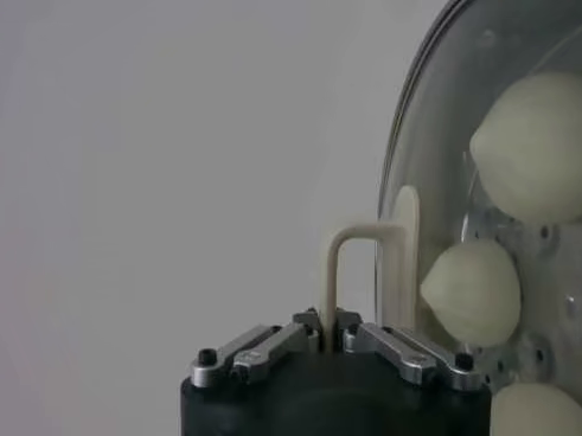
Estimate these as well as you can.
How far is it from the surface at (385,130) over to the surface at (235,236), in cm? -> ~24.0cm.
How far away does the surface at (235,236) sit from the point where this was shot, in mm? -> ~514mm.
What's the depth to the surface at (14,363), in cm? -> ~52.6cm.
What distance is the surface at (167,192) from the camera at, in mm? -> ~512mm.
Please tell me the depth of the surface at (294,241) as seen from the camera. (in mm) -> ~513mm.
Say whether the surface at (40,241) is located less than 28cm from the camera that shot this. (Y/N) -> N.
